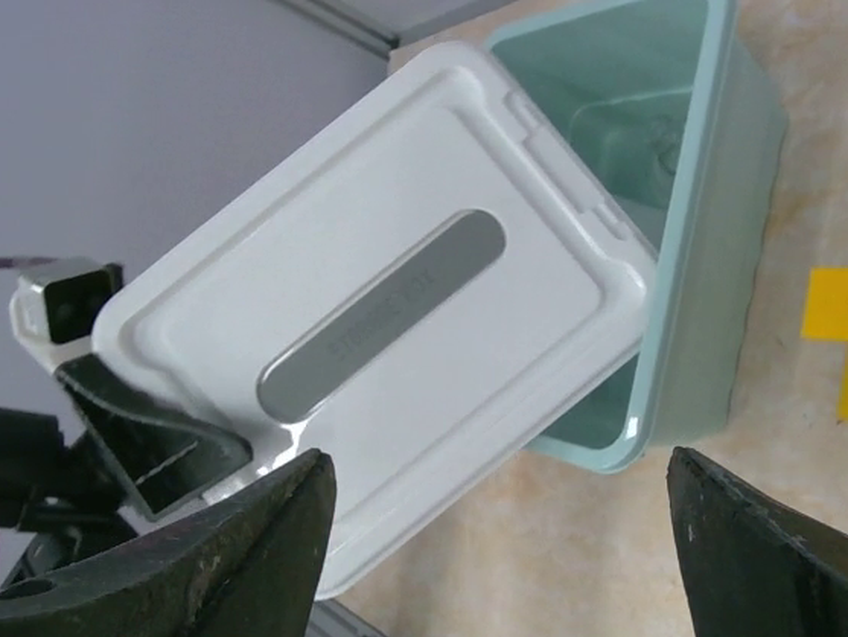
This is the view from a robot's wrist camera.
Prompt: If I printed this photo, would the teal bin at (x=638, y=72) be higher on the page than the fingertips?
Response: Yes.

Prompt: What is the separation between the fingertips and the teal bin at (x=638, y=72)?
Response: 416 mm.

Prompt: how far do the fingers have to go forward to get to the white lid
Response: 185 mm.

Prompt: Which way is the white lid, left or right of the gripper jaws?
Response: Left.

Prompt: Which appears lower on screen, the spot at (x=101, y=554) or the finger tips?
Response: The spot at (x=101, y=554).

